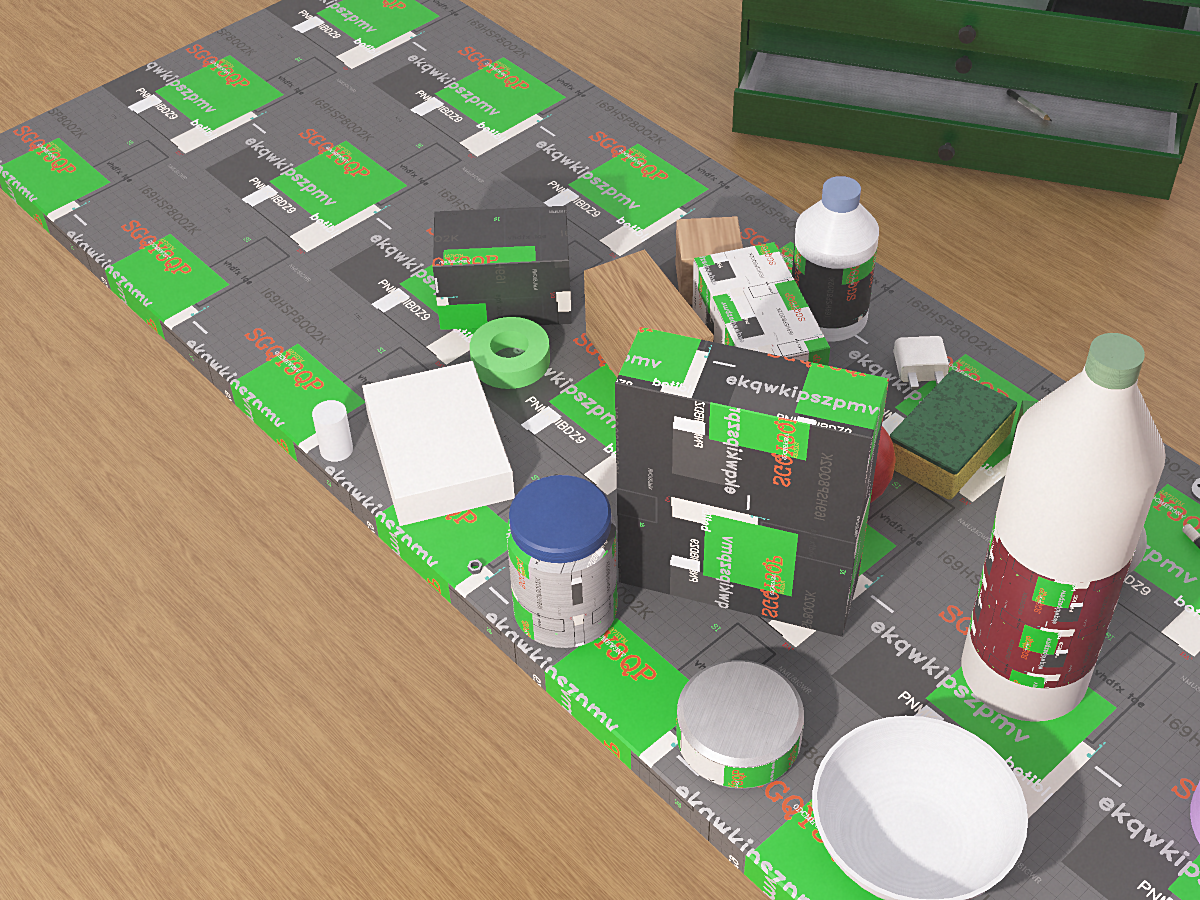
Weighing the box at 438,443 against the bowl at 919,810 for camera distance, the nearer is the bowl.
The picture puts the jar at 562,561 at a depth of 1.12m.
The picture puts the spot at pixel 462,382 at a depth of 1.33m.
The camera's distance to the spot at pixel 894,466 comes out to 1.25m.
In this image, the depth of the spot at pixel 687,548 is roughly 1.17m.
